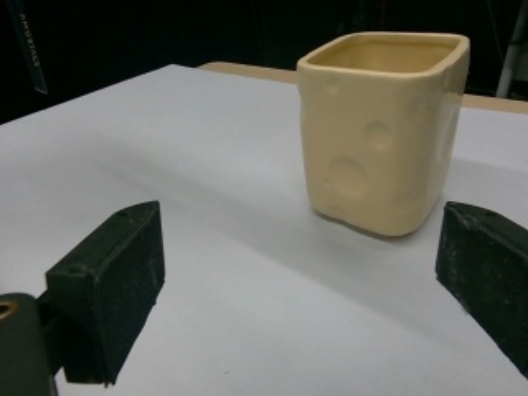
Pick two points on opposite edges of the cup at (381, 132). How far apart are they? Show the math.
Physical size ≈ 13.4 cm
Opposite edges: (378, 233), (384, 32)
Size in pixels = √((384 - 378)² + (233 - 32)²) = 201 px
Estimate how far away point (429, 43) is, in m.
0.224
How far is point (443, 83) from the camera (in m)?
0.179
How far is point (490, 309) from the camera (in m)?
0.077
